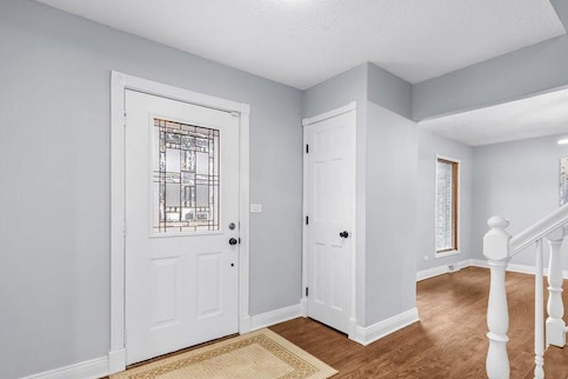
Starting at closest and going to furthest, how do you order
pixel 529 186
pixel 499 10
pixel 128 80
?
pixel 499 10, pixel 128 80, pixel 529 186

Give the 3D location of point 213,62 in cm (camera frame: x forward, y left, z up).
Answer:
(290, 63, 115)

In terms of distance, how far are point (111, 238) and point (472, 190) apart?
6542mm

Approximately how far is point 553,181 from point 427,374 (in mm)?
5026

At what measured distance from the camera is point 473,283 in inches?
181

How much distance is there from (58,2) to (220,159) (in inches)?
58.7

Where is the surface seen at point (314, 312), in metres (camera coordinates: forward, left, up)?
(3.21, -0.34, -1.36)

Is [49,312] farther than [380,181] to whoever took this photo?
No

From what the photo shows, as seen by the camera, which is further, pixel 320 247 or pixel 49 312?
pixel 320 247

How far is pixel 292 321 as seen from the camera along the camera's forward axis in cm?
315

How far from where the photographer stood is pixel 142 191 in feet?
8.17

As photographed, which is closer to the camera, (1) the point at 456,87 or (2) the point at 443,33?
(2) the point at 443,33

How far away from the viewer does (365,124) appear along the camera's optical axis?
109 inches

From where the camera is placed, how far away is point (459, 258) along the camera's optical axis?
574 centimetres

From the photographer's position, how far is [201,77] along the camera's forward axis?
283 cm

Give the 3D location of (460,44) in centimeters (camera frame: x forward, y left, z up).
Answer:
(242, -144, 118)

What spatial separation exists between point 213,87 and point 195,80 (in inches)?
6.4

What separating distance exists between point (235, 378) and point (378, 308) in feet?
4.73

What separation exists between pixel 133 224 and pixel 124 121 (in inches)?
31.1

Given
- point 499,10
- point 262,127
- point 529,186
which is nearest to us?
point 499,10

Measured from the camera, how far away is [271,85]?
326 centimetres

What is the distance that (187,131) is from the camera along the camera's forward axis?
9.01ft

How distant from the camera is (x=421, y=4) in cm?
199
